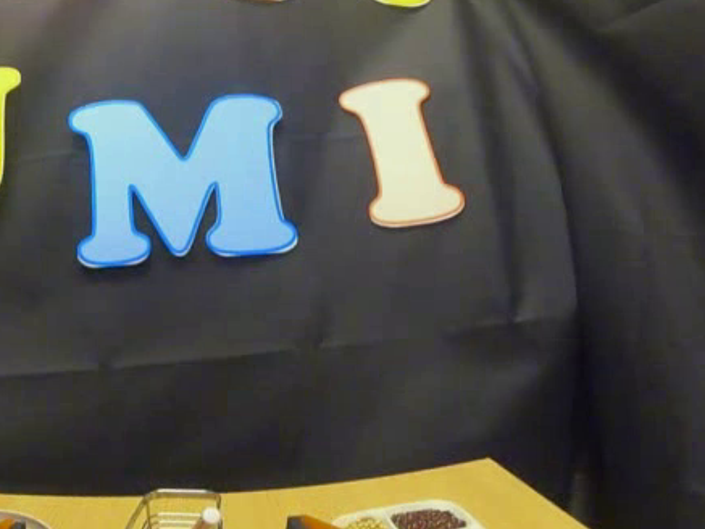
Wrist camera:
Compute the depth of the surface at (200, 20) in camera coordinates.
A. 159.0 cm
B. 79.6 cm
B
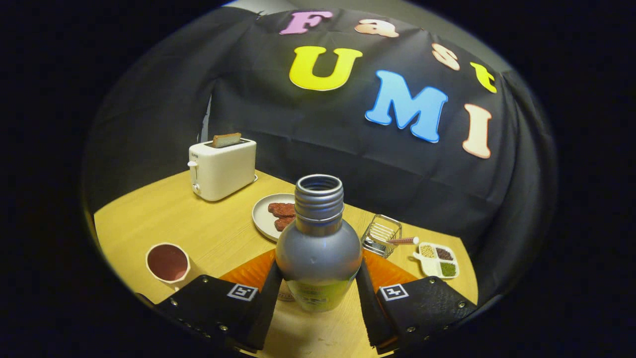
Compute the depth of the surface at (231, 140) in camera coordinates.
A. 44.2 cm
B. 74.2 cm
A
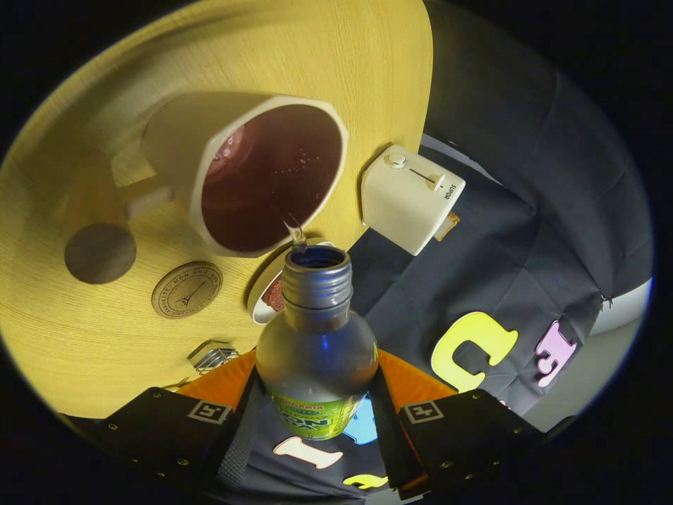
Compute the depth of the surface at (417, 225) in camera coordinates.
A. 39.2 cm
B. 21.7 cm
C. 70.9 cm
A
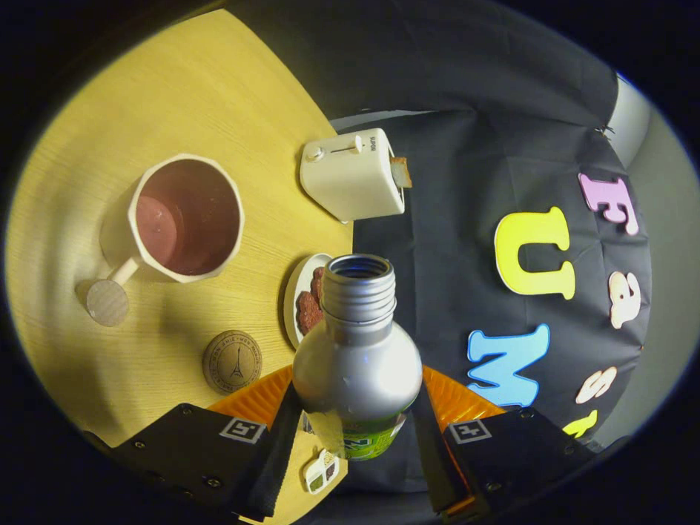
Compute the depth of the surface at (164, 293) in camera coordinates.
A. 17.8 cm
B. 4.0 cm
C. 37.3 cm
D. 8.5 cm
A
